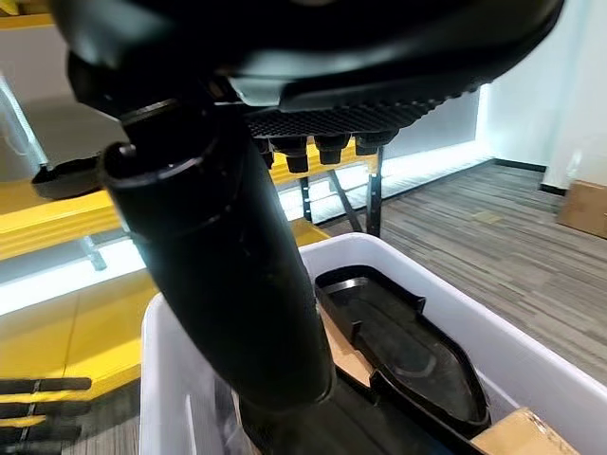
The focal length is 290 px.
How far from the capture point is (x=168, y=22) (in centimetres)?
4.0

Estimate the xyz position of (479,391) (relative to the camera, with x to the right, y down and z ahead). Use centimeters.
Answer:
(20.4, 17.9, 32.9)

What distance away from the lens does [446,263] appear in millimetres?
1280

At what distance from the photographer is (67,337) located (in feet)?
2.629

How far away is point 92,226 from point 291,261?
0.561 m

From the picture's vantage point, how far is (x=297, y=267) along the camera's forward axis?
2.83 inches

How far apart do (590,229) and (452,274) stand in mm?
615

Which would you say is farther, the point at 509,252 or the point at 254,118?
the point at 509,252

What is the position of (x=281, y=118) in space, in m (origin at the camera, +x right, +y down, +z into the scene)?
(-0.005, -0.027, 0.066)

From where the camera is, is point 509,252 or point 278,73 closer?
point 278,73

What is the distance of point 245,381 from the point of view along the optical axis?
0.076 metres

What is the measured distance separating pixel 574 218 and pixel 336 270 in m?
1.346

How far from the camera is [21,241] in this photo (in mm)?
459

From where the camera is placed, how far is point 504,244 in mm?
1338

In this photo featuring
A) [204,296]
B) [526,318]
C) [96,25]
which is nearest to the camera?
[96,25]

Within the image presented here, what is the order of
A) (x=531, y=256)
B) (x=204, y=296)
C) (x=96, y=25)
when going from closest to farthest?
(x=96, y=25), (x=204, y=296), (x=531, y=256)

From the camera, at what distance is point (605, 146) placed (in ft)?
4.076

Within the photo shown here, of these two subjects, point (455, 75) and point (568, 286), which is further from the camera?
point (568, 286)

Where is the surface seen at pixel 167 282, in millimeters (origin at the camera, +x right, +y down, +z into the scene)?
(-28, 10, 60)

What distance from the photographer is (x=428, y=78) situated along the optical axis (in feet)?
0.167

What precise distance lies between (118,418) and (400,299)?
706 millimetres

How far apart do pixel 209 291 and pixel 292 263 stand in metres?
0.020

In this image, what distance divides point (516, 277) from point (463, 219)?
0.531 metres
